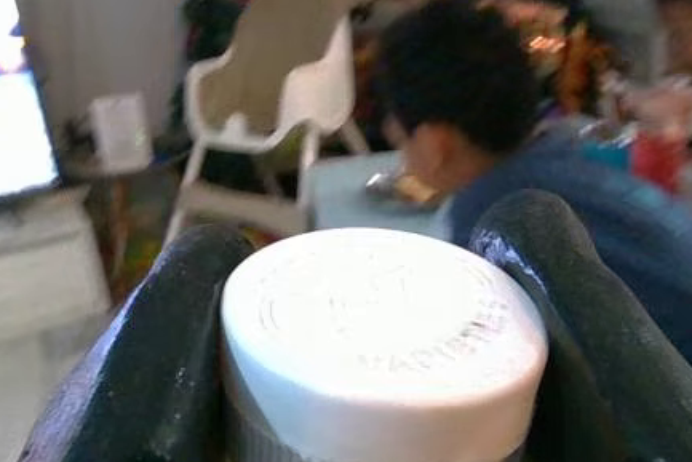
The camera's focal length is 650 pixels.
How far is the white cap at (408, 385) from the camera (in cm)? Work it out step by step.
Physical size ≈ 3.1 cm
Endpoints: (226, 385), (537, 385)
Size in pixels = 537 - 226 = 311 px
Depth = focal length × physical size / size in pixels = 650 × 3.1 / 311 = 6.5 cm
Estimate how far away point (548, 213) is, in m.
0.089
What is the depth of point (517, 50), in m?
0.732
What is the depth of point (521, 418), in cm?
6.4
